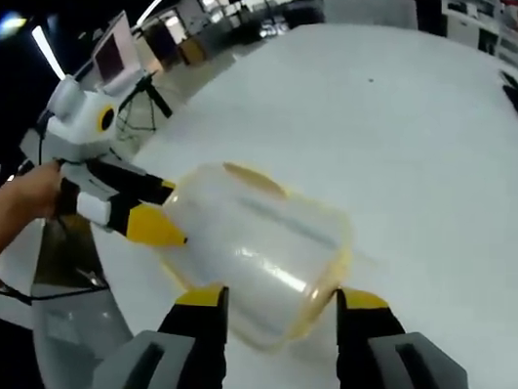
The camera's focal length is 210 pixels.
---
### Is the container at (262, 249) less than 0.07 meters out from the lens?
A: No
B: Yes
A: No

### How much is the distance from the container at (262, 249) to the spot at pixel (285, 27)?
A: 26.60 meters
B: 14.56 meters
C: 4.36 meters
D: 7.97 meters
C: 4.36 meters

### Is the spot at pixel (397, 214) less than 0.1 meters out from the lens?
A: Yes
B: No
B: No

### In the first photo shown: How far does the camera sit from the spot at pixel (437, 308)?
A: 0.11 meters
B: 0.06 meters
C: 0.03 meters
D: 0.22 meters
A: 0.11 meters

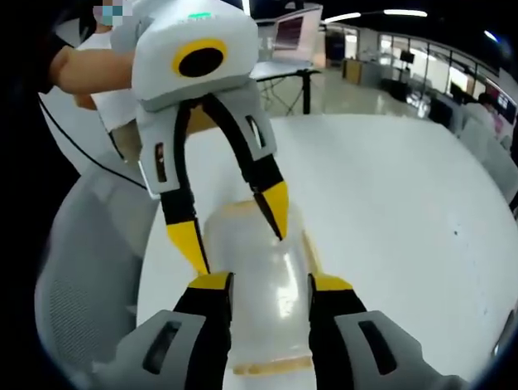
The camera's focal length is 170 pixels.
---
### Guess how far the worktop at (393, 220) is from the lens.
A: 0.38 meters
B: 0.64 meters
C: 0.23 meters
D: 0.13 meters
C: 0.23 meters

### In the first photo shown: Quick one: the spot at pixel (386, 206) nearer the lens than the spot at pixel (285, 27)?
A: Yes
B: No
A: Yes

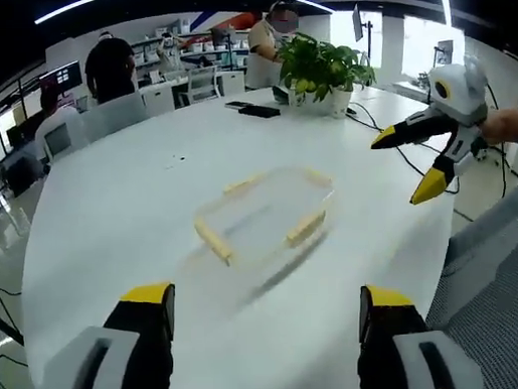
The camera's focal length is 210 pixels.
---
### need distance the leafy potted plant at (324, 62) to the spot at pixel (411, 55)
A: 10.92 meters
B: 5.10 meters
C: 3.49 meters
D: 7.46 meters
B: 5.10 meters

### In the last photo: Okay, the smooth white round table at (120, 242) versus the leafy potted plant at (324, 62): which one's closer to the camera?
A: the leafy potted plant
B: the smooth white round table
B: the smooth white round table

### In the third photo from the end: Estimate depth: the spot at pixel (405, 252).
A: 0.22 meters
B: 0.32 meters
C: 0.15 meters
C: 0.15 meters

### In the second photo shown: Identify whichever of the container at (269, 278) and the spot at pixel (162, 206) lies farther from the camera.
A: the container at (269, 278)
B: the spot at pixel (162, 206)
A: the container at (269, 278)

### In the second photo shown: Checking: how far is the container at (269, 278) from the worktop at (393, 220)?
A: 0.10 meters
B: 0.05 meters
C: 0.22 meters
C: 0.22 meters

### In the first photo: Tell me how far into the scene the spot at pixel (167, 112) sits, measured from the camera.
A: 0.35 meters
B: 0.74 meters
B: 0.74 meters

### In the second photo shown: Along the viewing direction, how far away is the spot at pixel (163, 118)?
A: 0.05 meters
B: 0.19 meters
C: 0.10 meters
C: 0.10 meters

